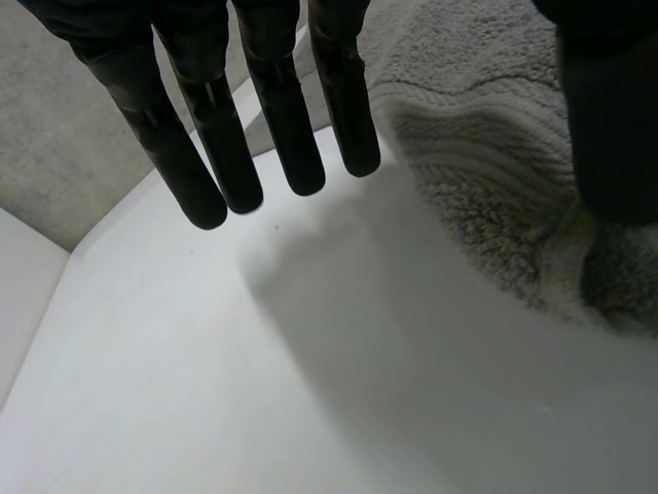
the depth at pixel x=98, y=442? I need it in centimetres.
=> Approximately 19.1 cm.
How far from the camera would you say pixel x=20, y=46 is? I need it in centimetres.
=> Approximately 53.3 cm.
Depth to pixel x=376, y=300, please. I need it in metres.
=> Approximately 0.131 m.
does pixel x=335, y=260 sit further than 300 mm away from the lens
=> No.
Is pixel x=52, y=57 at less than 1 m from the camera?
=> Yes.
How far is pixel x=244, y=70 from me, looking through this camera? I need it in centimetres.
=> Approximately 64.4 cm.
